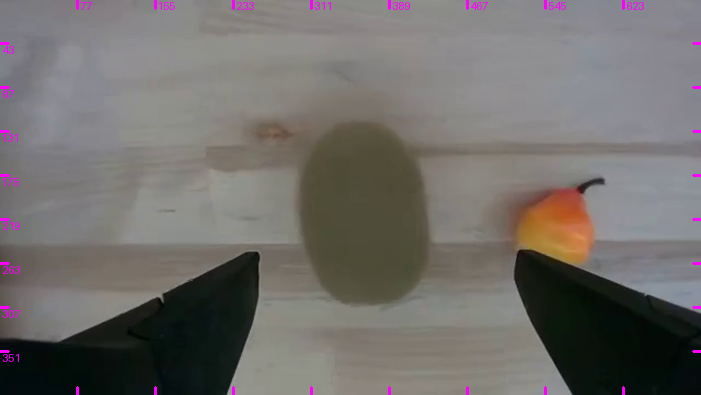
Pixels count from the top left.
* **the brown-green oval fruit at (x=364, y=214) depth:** 166 millimeters
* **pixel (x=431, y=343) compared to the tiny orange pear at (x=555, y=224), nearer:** The tiny orange pear at (x=555, y=224)
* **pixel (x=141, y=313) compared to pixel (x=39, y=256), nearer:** Pixel (x=141, y=313)
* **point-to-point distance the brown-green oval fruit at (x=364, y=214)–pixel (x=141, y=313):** 110 millimeters
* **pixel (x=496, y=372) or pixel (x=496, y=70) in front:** Pixel (x=496, y=70)
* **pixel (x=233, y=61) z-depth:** 150 millimeters
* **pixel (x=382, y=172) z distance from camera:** 162 millimeters
